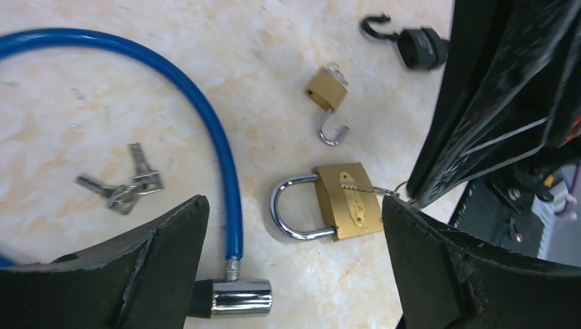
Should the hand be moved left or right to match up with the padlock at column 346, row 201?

Right

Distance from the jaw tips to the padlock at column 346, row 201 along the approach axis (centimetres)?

Approximately 5.9cm

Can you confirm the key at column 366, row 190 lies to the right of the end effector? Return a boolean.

True

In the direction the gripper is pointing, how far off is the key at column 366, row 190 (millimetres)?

Approximately 74mm

